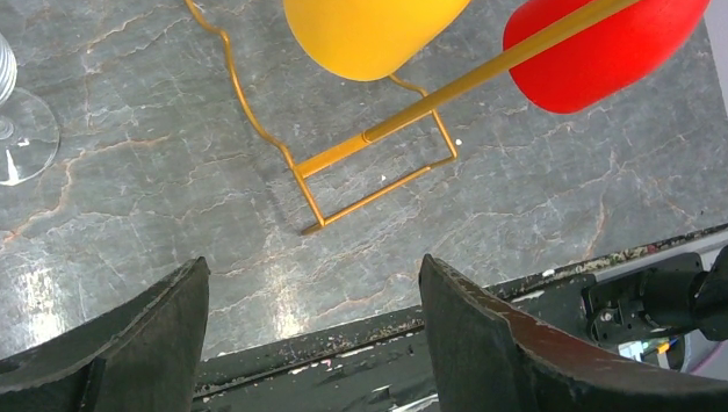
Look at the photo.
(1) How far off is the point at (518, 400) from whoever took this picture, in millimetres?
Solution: 81mm
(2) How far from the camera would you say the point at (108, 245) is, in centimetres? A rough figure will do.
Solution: 37cm
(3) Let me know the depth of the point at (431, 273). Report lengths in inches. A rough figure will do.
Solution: 6in
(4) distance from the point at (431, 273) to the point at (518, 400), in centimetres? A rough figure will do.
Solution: 6cm
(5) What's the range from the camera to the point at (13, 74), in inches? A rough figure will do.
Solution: 9in
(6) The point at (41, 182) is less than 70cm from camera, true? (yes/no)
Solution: yes
